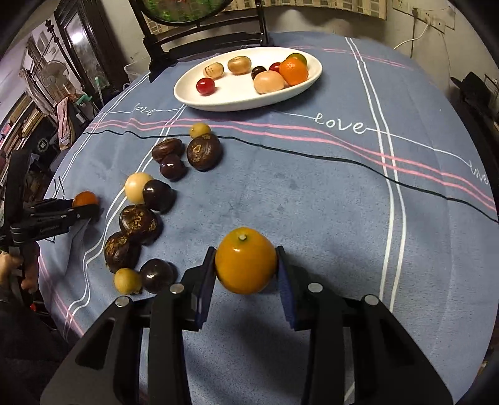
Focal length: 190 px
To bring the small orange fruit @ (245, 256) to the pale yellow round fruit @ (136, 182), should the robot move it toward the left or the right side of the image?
left
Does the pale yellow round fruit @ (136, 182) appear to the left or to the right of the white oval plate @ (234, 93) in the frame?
left
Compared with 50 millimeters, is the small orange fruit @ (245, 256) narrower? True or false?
True.
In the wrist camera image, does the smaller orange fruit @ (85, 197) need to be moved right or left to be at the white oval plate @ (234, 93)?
right
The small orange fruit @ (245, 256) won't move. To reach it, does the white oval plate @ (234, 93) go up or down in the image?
down
